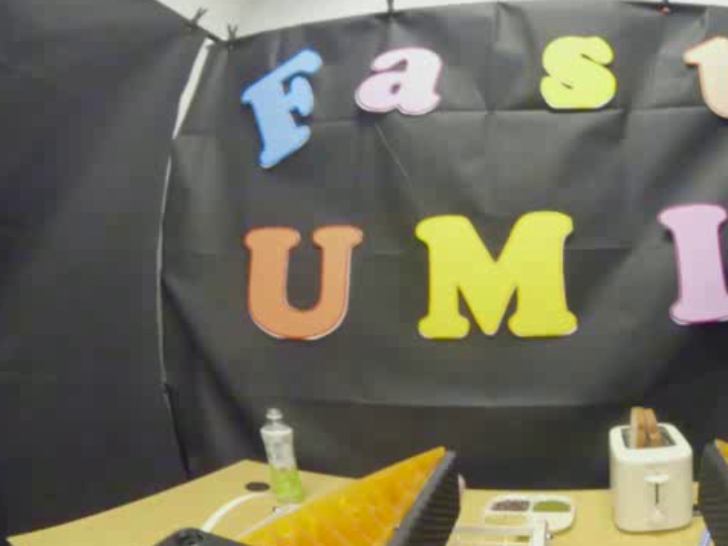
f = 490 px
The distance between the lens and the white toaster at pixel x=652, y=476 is 569mm.
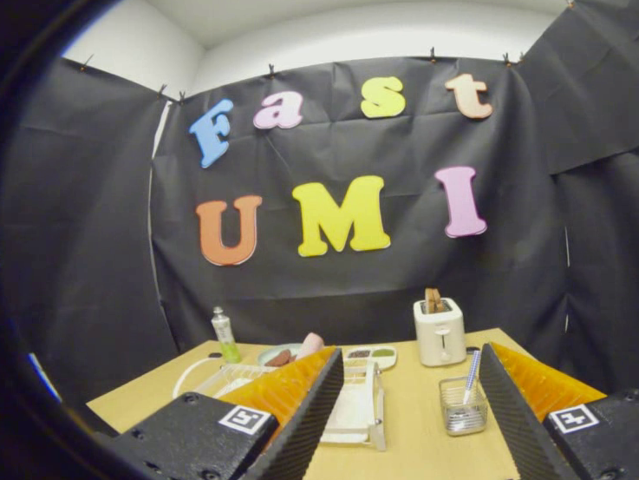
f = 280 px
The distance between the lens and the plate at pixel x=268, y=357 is 821mm.
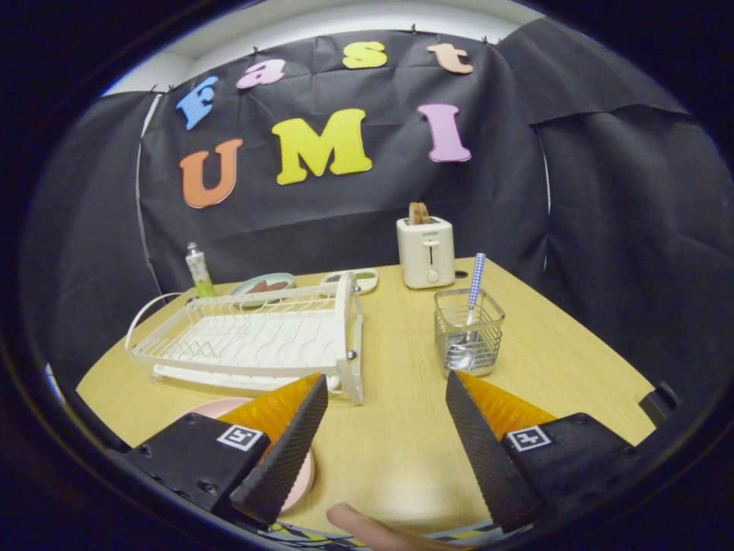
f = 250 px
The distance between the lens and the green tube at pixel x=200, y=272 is 608mm.
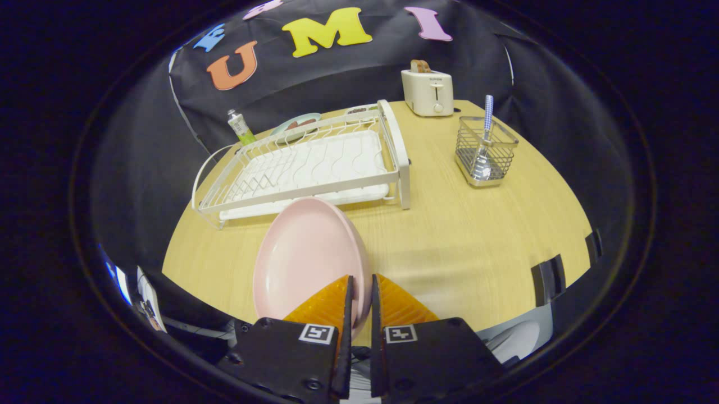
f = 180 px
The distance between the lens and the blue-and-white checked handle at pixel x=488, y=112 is 211mm.
